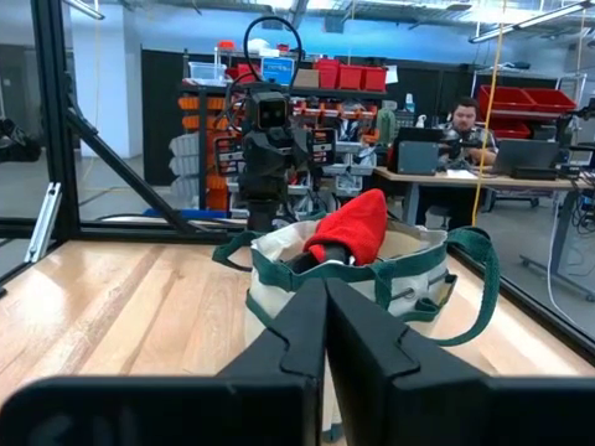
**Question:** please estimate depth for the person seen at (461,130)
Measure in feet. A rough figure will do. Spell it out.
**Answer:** Nine feet.

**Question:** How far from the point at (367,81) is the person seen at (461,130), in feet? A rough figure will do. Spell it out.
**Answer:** Three feet.

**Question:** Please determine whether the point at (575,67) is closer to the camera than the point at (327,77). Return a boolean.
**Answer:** False

